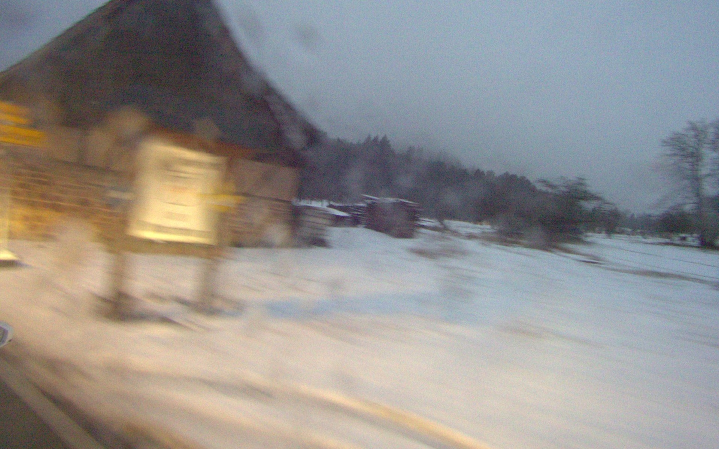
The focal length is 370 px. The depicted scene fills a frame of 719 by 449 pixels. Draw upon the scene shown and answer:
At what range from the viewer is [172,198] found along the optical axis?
16.3ft

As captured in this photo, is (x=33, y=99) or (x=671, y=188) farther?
(x=671, y=188)

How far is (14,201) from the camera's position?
402 inches

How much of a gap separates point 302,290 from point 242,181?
21.9 ft

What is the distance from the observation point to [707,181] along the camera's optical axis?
4812 centimetres

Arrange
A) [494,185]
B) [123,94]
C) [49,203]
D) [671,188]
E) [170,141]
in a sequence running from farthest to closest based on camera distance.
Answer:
[671,188], [494,185], [49,203], [170,141], [123,94]

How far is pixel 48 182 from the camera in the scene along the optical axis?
34.2 ft

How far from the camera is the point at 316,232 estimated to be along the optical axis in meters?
13.3

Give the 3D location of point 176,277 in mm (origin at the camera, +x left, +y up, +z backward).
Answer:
(3517, -789, -7028)

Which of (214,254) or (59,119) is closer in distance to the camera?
(214,254)

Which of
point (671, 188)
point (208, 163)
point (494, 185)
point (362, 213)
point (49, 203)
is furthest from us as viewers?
point (671, 188)

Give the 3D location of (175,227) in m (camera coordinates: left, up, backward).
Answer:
(2.53, 0.09, -5.02)

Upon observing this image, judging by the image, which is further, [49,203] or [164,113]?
[49,203]

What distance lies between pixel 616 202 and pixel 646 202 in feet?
73.0

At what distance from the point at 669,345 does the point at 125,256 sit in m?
6.89

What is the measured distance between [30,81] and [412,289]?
38.3ft

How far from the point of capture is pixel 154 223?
487 cm

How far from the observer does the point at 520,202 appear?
83.2 feet

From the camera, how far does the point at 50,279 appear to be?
6.27 metres

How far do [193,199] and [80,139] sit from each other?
8.17 m

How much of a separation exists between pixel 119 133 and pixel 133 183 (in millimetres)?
592

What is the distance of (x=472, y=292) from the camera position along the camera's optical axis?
6400 millimetres

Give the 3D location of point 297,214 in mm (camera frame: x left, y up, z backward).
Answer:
(2272, 676, -13120)
